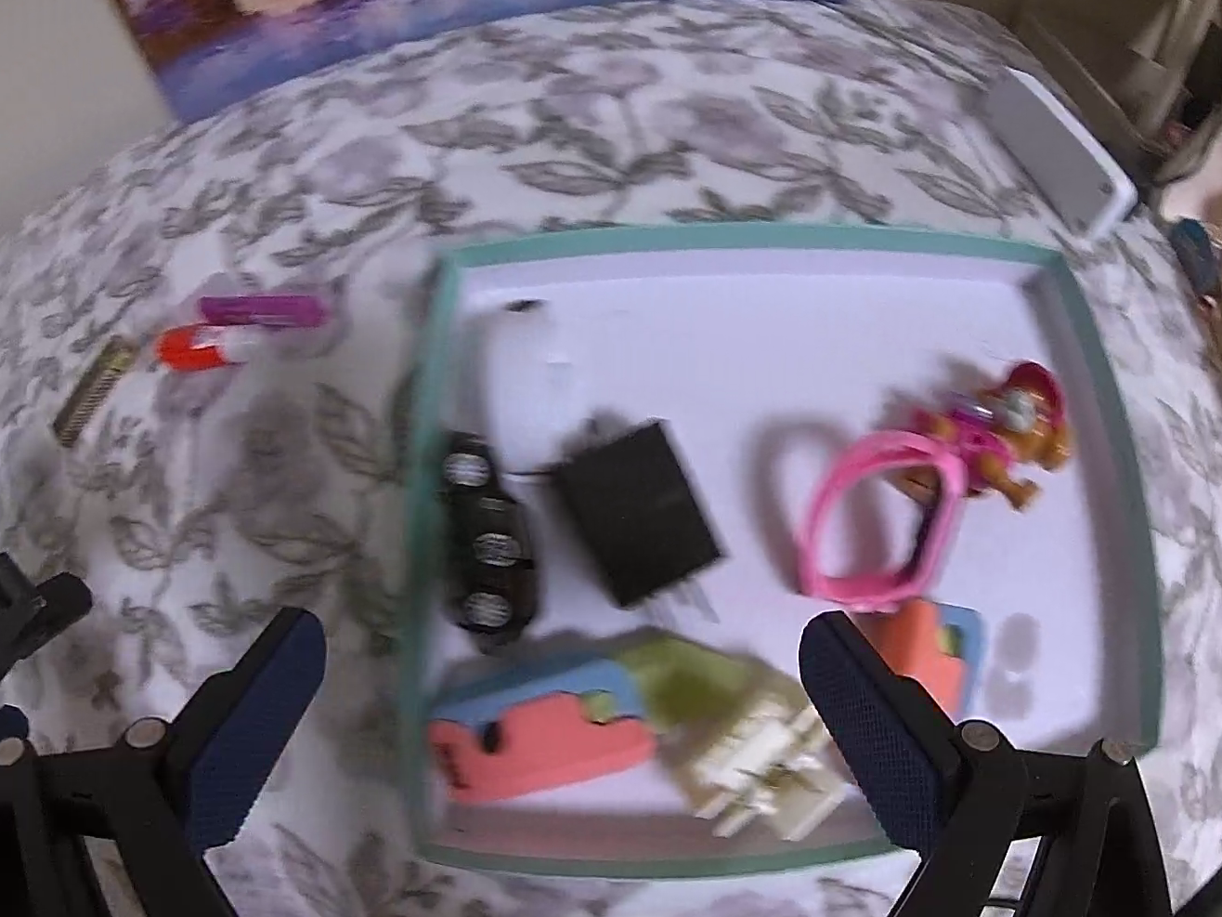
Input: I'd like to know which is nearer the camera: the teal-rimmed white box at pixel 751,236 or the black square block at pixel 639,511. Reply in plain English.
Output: Between the teal-rimmed white box at pixel 751,236 and the black square block at pixel 639,511, the lens is nearest to the black square block.
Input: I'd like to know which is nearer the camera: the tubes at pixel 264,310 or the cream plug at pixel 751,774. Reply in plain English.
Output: Between the tubes at pixel 264,310 and the cream plug at pixel 751,774, the lens is nearest to the cream plug.
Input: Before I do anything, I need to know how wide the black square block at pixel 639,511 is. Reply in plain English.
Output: The black square block at pixel 639,511 measures 0.04 m across.
